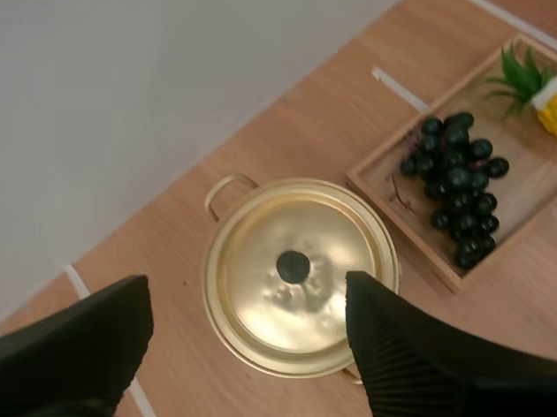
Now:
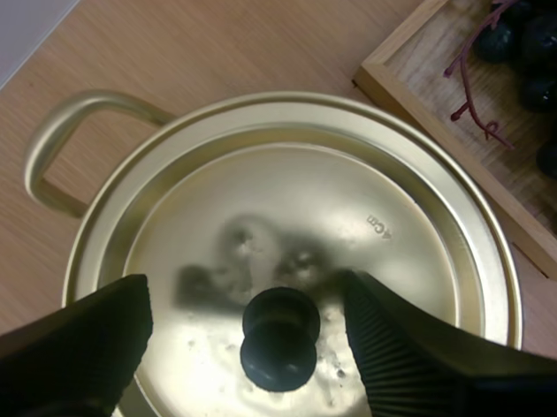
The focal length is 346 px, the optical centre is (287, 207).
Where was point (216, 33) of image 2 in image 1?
[281, 159]
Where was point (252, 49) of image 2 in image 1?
[297, 167]
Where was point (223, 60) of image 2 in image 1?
[283, 171]
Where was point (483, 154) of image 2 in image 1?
[410, 220]
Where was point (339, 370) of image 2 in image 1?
[317, 293]
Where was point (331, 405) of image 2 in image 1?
[312, 310]
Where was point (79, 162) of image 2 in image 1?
[205, 214]
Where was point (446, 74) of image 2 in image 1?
[386, 180]
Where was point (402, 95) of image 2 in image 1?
[365, 188]
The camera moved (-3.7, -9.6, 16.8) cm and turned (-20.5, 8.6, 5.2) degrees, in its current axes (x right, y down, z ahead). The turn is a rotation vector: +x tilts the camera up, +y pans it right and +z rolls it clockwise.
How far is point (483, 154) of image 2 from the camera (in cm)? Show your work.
Match in image 1: (410, 220)
Lens distortion: small
With the camera's turn undone = (410, 220) rotated by (20.5, -8.6, -5.2) degrees = (354, 85)
Disparity in x = 354 - 483 = -129 px
Pixels from centre = 354 - 287 = 67 px
Depth = (focal length * move right - pixels from centre * move ahead) / disparity = (346 * (-3.7) - 67 * 16.8) / (-129) = (-1280.2 - 1125.6) / (-129) = -2405.8 / (-129) = 18.6 cm
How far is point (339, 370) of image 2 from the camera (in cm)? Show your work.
Match in image 1: (317, 293)
Lens distortion: small
With the camera's turn undone = (317, 293) rotated by (20.5, -8.6, -5.2) degrees = (266, 167)
Disparity in y = 167 - 370 = -203 px
Pixels from centre = 167 - 207 = -40 px
Depth = (focal length * move down - pixels from centre * move ahead) / disparity = (346 * (-9.6) - (-40) * 16.8) / (-203) = (-3321.6 - (-672)) / (-203) = -2649.6 / (-203) = 13.1 cm
